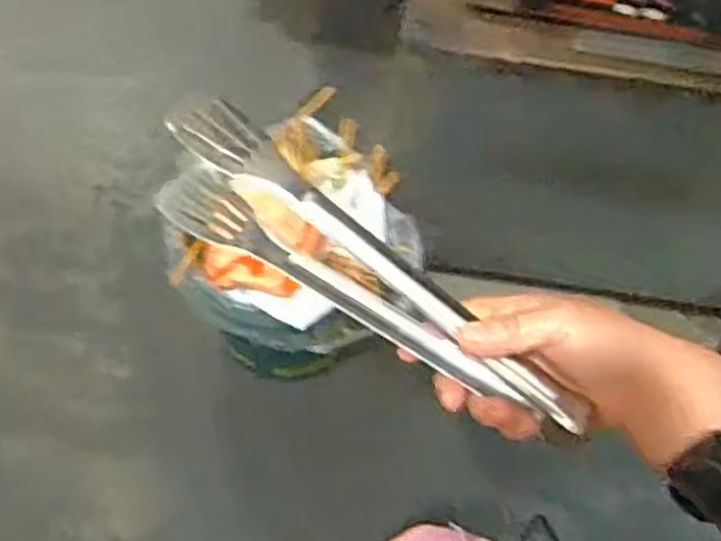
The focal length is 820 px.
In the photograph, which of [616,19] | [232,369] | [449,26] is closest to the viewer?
[616,19]

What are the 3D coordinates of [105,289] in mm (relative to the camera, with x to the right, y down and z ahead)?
(-503, 37, 1607)

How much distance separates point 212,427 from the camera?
1.386 meters

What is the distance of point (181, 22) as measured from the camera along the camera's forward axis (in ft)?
8.288

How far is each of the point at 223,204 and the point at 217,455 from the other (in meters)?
0.955

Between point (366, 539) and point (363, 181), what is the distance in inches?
22.99

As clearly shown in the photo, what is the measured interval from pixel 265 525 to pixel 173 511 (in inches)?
6.25

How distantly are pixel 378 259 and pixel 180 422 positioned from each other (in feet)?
3.374

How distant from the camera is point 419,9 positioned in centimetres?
110.9

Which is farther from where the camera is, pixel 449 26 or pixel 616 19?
pixel 449 26

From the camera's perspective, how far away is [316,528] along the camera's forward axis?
1.356 meters

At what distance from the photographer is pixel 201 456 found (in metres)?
1.385

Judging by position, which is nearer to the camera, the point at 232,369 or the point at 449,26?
the point at 449,26

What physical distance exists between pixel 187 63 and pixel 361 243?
2282 mm

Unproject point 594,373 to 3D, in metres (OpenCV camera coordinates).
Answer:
(0.127, 0.056, 0.445)

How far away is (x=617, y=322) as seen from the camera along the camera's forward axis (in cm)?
44.0

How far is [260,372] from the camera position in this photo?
1378 millimetres

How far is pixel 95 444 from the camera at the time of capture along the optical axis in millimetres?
1417

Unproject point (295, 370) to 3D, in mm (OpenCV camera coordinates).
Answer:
(-110, 166, 1367)

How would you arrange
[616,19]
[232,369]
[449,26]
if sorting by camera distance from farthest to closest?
[232,369] → [449,26] → [616,19]

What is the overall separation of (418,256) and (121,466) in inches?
25.51

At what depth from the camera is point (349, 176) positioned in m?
1.244
